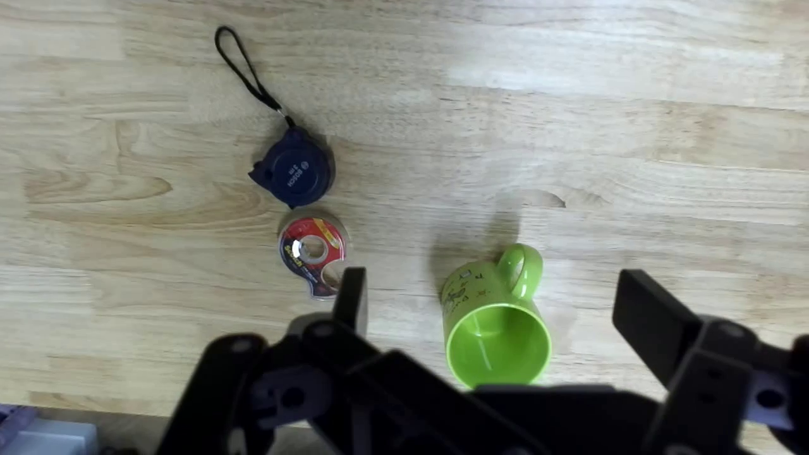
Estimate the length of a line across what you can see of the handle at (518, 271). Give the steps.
True size ≈ 3.9 cm
Edges: (510, 289), (531, 248)
Apparent size = √((531 - 510)² + (289 - 248)²) = 46 px
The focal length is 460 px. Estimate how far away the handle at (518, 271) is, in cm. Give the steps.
Depth = focal length · true size / apparent size = 460 · 3.9 / 46 = 39.0 cm
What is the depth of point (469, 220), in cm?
44.1
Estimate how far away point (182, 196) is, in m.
0.443
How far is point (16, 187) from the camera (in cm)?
44.6
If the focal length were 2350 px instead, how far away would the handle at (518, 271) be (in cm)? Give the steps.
Depth = focal length · true size / apparent size = 2350 · 3.9 / 46 = 199.2 cm
